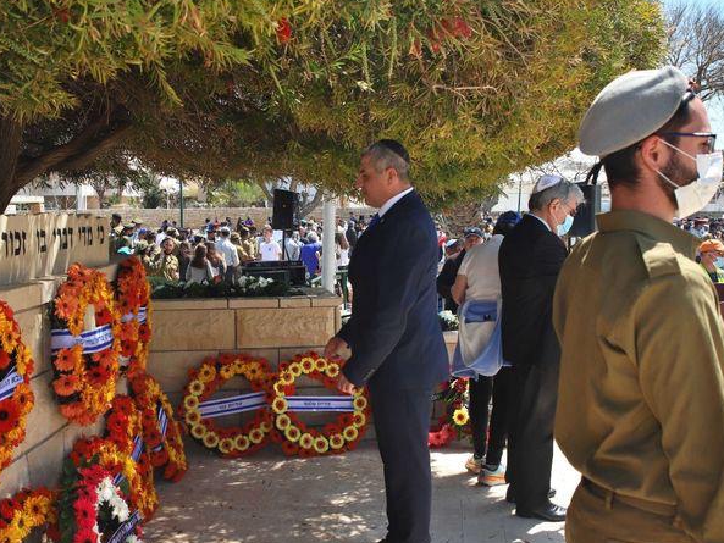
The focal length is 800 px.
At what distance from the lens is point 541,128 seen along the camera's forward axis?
5.36 meters

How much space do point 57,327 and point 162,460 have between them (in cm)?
191

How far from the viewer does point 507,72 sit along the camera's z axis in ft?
14.0

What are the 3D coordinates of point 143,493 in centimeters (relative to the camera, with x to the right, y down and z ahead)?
(-128, 130, 468)

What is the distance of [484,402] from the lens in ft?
19.3

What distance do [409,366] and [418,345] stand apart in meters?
0.11

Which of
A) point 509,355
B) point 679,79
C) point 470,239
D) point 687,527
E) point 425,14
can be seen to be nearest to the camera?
point 687,527

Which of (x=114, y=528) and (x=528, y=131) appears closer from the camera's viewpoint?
(x=114, y=528)

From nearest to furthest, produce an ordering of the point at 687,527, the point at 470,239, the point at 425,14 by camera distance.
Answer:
the point at 687,527 < the point at 425,14 < the point at 470,239

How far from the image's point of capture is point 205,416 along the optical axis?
6251 millimetres

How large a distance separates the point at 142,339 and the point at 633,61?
4.78m

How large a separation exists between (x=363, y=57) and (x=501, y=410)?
111 inches

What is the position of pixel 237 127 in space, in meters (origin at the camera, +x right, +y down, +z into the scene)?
(-0.96, -1.11, 6.13)

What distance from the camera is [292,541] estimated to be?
460cm

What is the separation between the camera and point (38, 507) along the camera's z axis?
350cm

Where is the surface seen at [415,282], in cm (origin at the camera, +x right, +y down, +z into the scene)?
(26, 5, 388)

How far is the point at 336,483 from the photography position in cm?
562

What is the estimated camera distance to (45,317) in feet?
12.4

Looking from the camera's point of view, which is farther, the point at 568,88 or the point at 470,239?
the point at 470,239

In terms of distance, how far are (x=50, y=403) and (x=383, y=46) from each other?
2.34 metres

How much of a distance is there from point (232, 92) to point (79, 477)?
9.86 feet

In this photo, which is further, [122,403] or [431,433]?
[431,433]

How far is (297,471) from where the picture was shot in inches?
234
